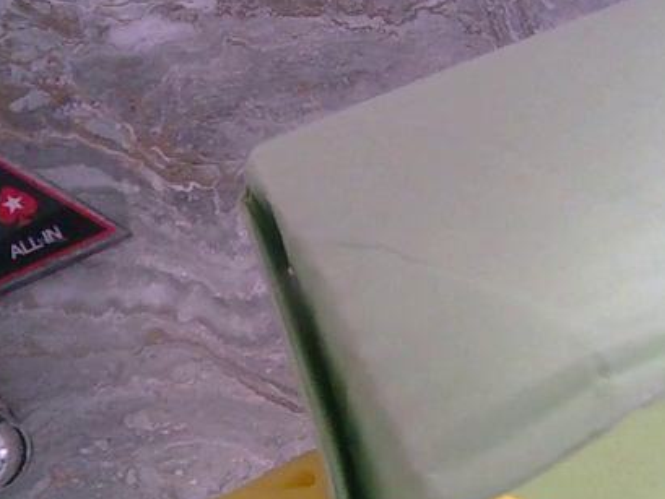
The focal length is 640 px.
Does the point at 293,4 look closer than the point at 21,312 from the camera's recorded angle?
No

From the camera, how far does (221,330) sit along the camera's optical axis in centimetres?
27.6

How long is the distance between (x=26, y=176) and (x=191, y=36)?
10.2 cm

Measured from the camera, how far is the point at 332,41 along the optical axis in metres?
0.331

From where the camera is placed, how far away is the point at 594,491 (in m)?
0.137

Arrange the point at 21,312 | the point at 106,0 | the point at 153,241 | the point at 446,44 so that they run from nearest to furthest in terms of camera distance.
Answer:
the point at 21,312, the point at 153,241, the point at 106,0, the point at 446,44

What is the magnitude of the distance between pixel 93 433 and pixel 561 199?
0.238 m

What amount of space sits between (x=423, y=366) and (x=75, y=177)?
25.6 cm

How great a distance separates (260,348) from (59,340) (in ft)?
0.265

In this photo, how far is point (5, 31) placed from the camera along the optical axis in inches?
11.07

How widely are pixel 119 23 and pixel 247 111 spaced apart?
0.231 ft

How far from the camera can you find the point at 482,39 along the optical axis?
1.187 feet

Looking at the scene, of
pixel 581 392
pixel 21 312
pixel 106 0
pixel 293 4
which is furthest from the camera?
pixel 293 4

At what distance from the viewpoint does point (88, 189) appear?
274 millimetres

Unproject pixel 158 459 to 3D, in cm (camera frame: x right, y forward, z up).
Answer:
(-6.9, 25.5, -8.3)

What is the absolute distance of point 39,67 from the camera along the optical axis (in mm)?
282

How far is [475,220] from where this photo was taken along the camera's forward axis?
0.055 metres

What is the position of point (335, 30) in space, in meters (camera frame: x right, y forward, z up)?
(0.002, 0.333, 0.114)

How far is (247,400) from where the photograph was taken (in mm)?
271

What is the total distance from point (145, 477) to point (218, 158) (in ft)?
0.459

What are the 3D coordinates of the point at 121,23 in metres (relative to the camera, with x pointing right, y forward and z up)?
(-0.098, 0.298, 0.104)

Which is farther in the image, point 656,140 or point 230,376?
point 230,376

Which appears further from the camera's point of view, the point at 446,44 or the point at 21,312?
the point at 446,44
